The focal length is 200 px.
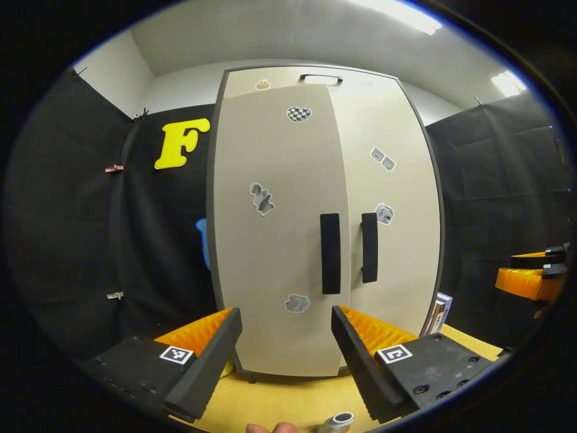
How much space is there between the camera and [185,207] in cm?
83.6

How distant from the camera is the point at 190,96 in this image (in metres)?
0.92

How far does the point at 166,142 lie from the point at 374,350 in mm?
1187

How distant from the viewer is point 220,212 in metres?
0.35

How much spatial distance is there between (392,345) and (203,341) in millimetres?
111

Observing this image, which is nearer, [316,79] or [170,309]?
[316,79]

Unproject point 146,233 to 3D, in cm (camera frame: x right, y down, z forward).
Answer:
(-70.2, 9.4, 76.0)

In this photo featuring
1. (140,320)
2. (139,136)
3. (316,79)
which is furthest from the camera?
(139,136)

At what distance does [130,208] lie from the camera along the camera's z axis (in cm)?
73.3

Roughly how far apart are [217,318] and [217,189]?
0.28 metres

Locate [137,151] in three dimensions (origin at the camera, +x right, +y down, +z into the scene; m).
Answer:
(-0.844, -0.420, 0.770)

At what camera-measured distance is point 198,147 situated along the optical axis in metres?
0.88

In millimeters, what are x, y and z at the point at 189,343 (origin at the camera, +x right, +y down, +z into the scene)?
(-59, 86, 79)

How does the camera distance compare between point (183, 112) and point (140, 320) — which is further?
point (183, 112)

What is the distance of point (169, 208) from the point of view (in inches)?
31.98

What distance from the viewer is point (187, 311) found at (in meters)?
0.78

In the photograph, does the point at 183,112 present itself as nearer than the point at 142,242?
No

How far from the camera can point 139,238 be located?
74.1 centimetres

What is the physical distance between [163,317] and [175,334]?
1012 millimetres

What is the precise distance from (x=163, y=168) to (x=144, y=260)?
0.54 metres

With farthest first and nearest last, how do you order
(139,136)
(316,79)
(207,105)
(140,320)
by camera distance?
(207,105) → (139,136) → (140,320) → (316,79)

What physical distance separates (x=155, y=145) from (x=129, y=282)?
83.8 centimetres

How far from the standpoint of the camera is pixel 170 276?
780mm
